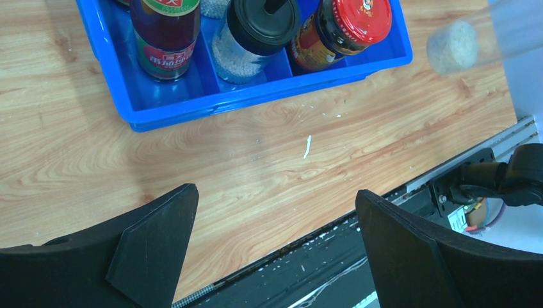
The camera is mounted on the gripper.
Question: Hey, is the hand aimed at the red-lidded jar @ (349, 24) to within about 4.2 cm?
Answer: No.

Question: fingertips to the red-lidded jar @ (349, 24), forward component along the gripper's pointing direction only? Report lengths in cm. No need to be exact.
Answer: 16 cm.

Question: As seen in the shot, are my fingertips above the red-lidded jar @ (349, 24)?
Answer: No.

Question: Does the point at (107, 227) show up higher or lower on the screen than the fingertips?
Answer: Lower.

